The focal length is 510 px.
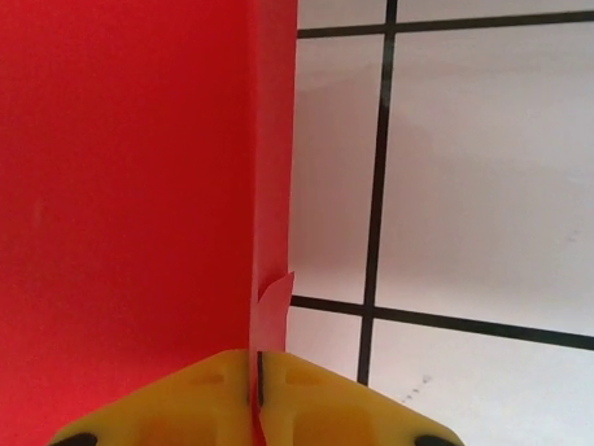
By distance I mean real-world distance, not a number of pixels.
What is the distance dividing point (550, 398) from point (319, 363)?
0.07 m

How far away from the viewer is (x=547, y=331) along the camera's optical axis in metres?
0.16

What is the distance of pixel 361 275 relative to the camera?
180 millimetres

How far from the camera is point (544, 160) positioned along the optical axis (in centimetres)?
16.6

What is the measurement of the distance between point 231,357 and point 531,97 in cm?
13.3

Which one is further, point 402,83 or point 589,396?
point 402,83

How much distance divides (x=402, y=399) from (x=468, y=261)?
0.163 feet

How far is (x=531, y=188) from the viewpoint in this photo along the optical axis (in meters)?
0.17

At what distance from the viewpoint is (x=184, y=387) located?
0.254 ft

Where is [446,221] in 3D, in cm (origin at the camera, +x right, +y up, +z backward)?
(4.9, 0.1, -17.3)

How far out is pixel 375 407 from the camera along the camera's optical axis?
7.4 centimetres

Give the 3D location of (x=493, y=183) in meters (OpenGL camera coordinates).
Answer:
(0.062, 0.013, -0.169)

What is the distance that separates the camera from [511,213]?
0.17 m

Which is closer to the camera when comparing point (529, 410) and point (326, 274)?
point (529, 410)

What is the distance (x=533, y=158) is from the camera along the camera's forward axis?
166 mm

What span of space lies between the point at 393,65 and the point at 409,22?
16 millimetres
